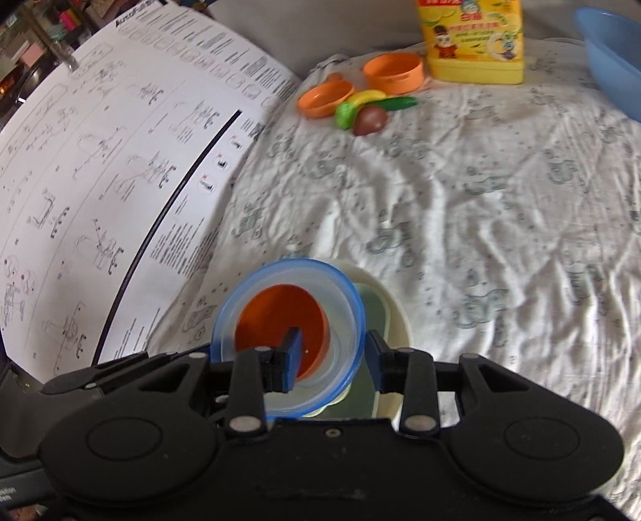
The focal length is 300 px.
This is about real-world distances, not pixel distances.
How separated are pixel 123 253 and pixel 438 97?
0.497m

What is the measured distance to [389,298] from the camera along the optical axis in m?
0.228

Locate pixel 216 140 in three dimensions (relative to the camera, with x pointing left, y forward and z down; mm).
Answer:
(197, 453, -212)

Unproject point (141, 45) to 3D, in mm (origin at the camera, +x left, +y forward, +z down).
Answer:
(397, 395, -456)

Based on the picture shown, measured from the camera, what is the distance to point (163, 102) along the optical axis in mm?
411

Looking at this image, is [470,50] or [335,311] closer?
[335,311]

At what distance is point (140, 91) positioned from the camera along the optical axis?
0.391 meters

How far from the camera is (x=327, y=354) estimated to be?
0.480 feet

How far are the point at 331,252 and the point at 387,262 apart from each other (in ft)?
0.192

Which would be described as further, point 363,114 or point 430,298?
point 363,114

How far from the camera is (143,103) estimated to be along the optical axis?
1.288ft

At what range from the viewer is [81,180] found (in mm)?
330

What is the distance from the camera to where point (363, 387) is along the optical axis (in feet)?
0.679

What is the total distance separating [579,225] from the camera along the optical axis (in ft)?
0.681

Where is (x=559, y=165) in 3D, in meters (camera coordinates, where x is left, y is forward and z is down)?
(-0.248, 0.240, -0.108)

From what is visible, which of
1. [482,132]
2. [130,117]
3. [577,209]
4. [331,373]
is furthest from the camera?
[130,117]

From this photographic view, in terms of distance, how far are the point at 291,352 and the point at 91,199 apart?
0.439 m

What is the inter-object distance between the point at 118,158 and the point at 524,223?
1.807ft

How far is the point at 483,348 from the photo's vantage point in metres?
0.200

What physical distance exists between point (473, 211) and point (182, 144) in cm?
44.2

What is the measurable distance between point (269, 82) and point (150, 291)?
1.585ft

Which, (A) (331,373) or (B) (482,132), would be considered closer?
(A) (331,373)

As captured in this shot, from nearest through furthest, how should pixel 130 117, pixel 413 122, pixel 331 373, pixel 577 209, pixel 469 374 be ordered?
pixel 469 374, pixel 331 373, pixel 577 209, pixel 413 122, pixel 130 117
